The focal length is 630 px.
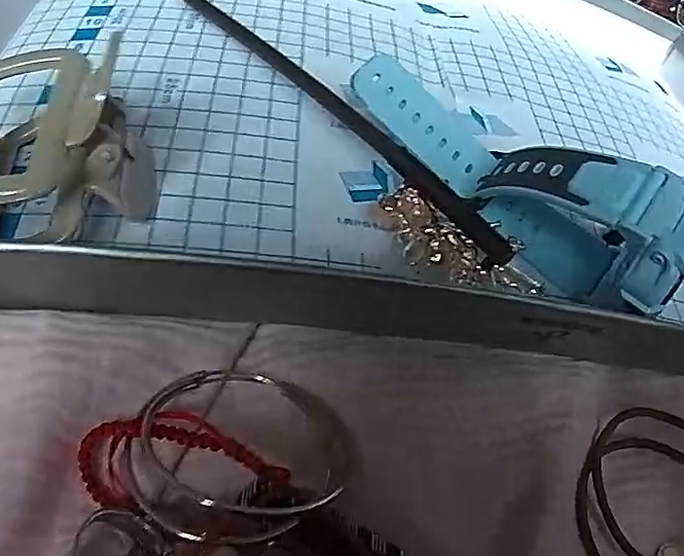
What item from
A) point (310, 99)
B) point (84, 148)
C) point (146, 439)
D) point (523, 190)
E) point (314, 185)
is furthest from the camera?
point (310, 99)

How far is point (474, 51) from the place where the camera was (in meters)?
0.276

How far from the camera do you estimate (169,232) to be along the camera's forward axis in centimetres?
16.7

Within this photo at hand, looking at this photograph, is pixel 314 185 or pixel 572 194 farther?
pixel 314 185

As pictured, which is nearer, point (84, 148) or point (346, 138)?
point (84, 148)

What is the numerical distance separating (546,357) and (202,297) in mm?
93

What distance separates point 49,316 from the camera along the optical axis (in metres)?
0.138

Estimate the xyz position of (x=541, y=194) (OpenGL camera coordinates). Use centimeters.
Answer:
(5.2, 2.4, -16.3)

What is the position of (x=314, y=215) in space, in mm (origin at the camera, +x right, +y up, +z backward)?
(-8, 18, -183)

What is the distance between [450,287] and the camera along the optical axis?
140mm

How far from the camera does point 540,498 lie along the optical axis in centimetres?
13.6

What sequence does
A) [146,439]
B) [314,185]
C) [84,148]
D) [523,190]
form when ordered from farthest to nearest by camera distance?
[314,185], [523,190], [84,148], [146,439]

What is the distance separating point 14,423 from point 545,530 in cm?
12.1

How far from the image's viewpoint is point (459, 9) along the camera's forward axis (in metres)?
0.307

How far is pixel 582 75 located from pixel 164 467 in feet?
0.897

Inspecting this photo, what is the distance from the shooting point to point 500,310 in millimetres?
147

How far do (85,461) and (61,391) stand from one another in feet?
0.060

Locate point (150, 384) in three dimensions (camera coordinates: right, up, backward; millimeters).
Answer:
(-42, -22, -134)

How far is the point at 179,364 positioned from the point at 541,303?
0.278 feet

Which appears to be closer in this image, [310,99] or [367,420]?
[367,420]

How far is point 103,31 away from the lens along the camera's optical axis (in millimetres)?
220

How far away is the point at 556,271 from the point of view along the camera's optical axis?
0.181 metres
